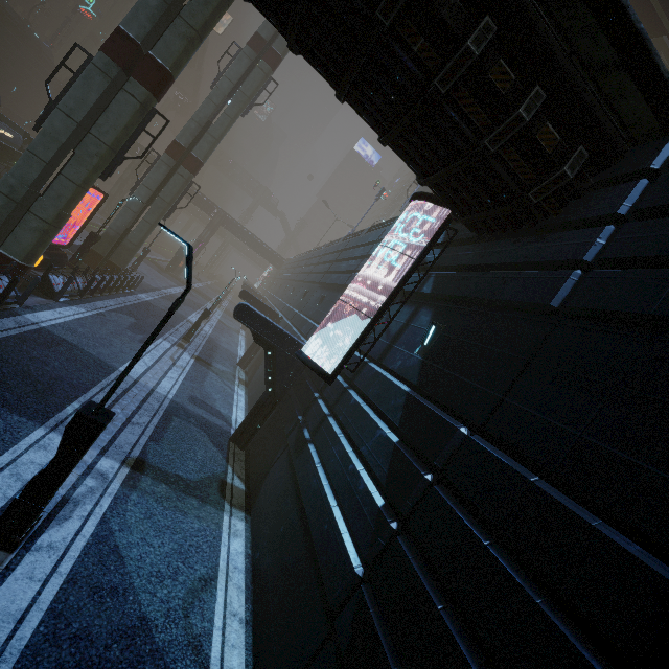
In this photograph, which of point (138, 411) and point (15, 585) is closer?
point (15, 585)

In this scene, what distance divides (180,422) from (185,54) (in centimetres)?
1381

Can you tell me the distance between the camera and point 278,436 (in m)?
12.1

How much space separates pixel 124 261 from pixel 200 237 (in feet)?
115

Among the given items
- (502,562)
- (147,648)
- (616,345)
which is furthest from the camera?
(147,648)

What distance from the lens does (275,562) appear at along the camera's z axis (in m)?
7.61

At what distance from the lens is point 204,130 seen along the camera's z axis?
22266mm

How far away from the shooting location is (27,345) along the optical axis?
10406mm

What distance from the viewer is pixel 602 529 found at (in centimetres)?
326

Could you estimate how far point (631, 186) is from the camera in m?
5.55

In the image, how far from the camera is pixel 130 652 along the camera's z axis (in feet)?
17.1

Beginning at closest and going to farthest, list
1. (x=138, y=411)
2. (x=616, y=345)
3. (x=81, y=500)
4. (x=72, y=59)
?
1. (x=616, y=345)
2. (x=81, y=500)
3. (x=138, y=411)
4. (x=72, y=59)

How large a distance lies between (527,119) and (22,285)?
18.0 meters

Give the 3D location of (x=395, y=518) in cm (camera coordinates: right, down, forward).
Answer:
(100, 303, 550)

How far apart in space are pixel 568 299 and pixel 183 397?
45.8ft

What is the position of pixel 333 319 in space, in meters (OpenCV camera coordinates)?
(-0.02, -0.70, 15.34)

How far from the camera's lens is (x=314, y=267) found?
28.3m

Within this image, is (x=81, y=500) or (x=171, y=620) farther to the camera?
(x=81, y=500)

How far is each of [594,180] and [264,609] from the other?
35.3ft

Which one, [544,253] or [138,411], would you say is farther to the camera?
[138,411]

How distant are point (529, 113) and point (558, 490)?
5814 millimetres

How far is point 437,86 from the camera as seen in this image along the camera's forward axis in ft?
18.4

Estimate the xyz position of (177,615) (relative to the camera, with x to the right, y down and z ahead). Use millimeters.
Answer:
(-2903, 5179, 6172)
